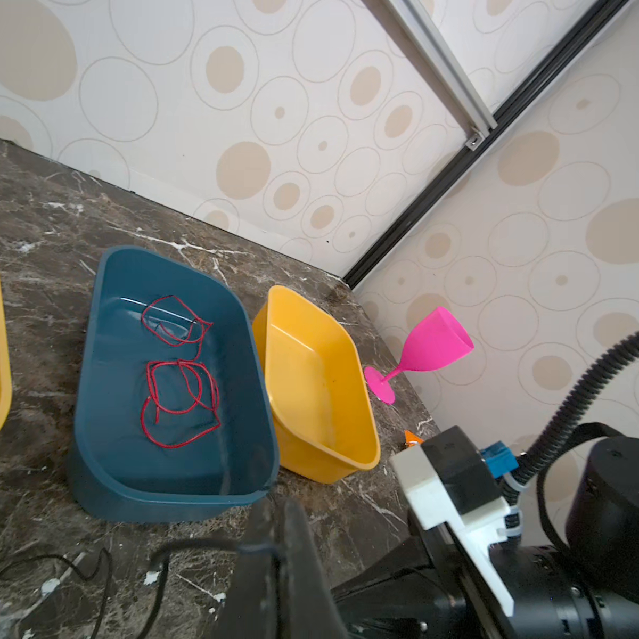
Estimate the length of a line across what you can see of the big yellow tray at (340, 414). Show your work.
Real span ≈ 24.9 cm
Edges: (297, 293), (335, 481)
Span in the image = √((335 − 297)² + (481 − 293)²) = 192 px
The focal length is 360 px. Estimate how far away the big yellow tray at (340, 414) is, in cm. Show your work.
Distance from the camera = focal length × real span ÷ span in the image = 360 × 24.9 ÷ 192 = 46.7 cm
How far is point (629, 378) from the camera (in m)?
0.567
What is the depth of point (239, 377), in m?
0.377
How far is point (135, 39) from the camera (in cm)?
46.3
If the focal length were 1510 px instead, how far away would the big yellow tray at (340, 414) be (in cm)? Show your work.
Distance from the camera = focal length × real span ÷ span in the image = 1510 × 24.9 ÷ 192 = 195.8 cm
